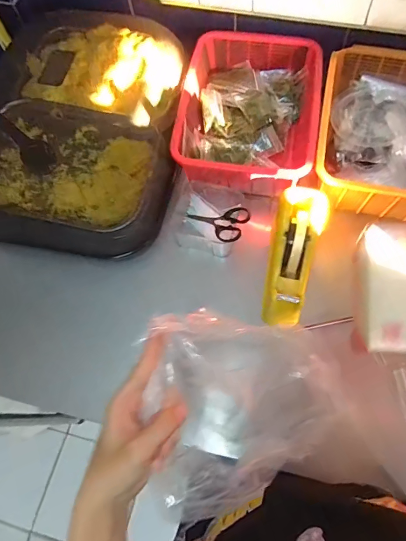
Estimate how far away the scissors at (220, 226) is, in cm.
59.5
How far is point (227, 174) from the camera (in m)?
0.610
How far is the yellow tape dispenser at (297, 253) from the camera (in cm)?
52.8
